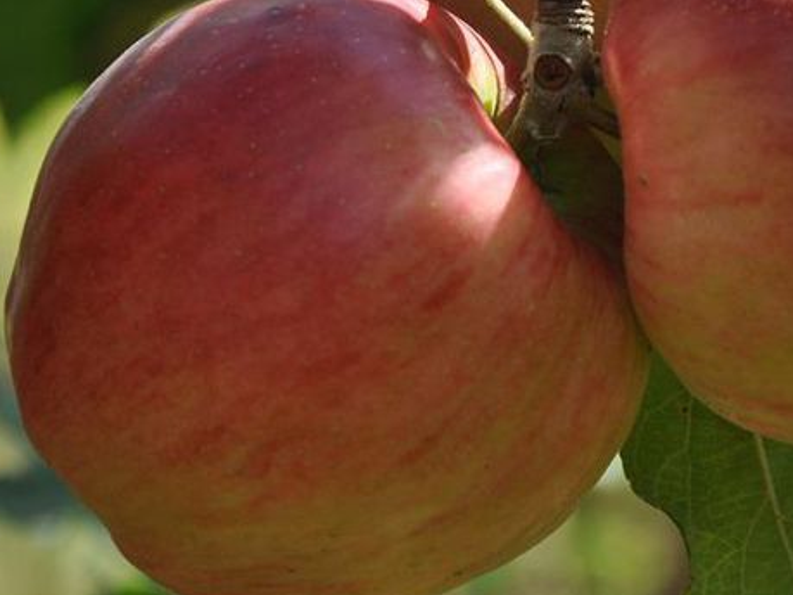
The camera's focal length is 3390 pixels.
Q1. What is the distance between the point at (702, 120) and the apple at (310, 308), measured point to point? (Unit: cm) Digits only.
A1. 5.0

Q2. What's the distance from my viewpoint to the point at (546, 82)? (Unit: cm) Digits only.
A2. 41.0

Q3. From where this photo was taken, how far away is the apple at (310, 308)? (Unit: cm) Digits only.
A3. 39.1

